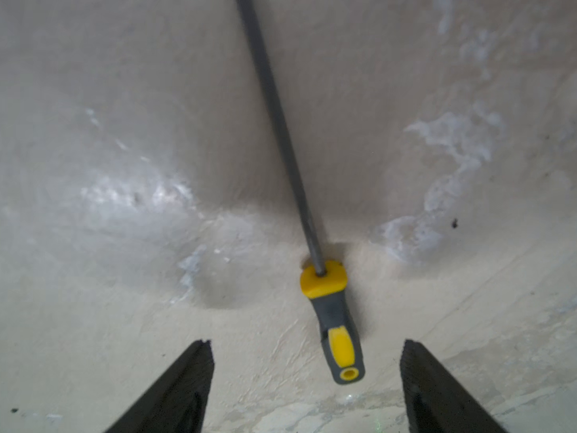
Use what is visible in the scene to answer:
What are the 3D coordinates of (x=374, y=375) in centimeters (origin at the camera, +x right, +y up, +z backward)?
(5.0, -8.5, -15.2)

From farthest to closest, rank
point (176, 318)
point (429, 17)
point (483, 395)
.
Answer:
1. point (483, 395)
2. point (176, 318)
3. point (429, 17)

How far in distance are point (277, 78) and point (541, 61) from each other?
7.6 centimetres

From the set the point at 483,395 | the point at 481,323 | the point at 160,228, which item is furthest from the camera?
the point at 483,395

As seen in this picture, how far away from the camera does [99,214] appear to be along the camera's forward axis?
0.279 ft

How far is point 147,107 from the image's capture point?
0.232 ft

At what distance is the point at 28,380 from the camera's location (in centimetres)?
12.7

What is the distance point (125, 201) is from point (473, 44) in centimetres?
10.7

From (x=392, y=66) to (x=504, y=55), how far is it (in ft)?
0.107

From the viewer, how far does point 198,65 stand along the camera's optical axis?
66 millimetres

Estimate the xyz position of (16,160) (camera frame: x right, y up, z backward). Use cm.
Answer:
(-7.2, 1.4, -7.5)

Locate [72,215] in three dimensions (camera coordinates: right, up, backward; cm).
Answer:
(-6.4, 0.0, -8.5)

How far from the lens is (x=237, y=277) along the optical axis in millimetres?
104

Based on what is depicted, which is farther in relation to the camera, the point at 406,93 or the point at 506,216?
the point at 506,216

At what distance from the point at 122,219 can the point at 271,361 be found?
0.092 metres

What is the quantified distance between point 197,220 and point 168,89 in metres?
0.037

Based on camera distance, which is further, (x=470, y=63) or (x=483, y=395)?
(x=483, y=395)

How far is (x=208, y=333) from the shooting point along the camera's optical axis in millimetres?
119

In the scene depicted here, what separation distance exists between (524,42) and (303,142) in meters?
0.066

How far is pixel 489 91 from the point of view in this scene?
0.240 feet

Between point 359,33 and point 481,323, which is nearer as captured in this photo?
point 359,33

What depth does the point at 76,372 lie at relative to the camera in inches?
4.97

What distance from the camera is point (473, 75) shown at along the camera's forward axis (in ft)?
0.232
